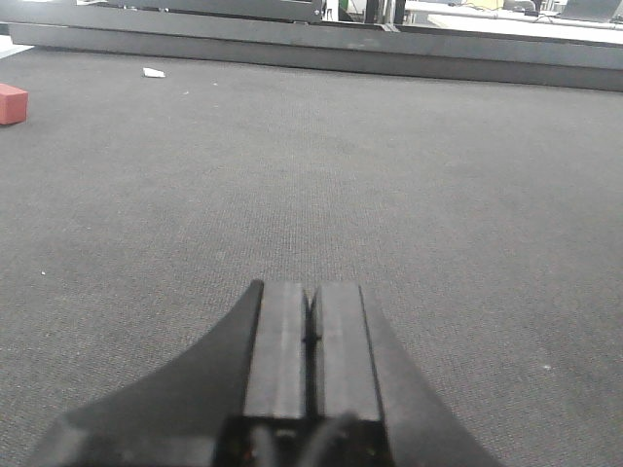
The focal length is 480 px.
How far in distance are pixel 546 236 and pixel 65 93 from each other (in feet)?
2.04

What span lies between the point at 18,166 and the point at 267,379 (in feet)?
1.51

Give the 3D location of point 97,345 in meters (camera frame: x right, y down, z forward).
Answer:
(-0.110, 0.072, 0.263)

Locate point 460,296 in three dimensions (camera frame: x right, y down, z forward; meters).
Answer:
(0.109, 0.057, 0.329)

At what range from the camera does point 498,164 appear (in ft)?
1.84

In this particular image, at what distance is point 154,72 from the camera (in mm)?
789

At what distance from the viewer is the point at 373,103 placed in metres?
0.75

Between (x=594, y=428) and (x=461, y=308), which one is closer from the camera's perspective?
(x=594, y=428)

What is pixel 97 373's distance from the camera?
247 millimetres

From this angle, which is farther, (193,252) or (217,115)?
(217,115)

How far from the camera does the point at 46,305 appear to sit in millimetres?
288

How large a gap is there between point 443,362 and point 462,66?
802mm

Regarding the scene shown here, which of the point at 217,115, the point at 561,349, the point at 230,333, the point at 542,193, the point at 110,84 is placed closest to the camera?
the point at 230,333

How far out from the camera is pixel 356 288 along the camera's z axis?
116mm

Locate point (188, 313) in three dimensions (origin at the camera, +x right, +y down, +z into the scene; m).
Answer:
(-0.067, 0.061, 0.290)

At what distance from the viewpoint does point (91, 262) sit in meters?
0.33

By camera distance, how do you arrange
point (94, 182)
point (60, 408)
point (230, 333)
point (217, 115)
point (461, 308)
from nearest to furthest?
1. point (230, 333)
2. point (60, 408)
3. point (461, 308)
4. point (94, 182)
5. point (217, 115)

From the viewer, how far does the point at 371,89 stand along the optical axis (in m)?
0.82

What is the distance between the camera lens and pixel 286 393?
0.257ft

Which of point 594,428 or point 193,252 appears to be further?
point 193,252

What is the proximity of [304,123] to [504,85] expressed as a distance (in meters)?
0.50

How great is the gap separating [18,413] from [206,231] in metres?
0.18

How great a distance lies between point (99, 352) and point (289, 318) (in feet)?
0.65
